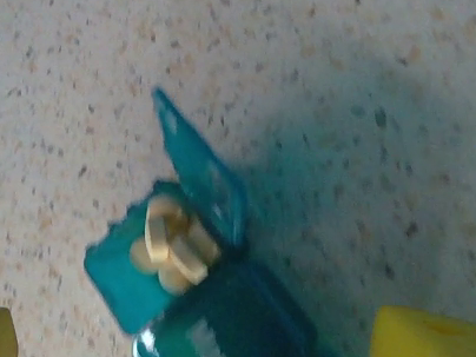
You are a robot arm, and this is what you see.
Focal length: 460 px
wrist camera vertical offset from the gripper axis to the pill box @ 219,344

down 0.7 inches

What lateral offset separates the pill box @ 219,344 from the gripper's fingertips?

right 0.3 inches

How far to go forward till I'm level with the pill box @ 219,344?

about 0.4 inches

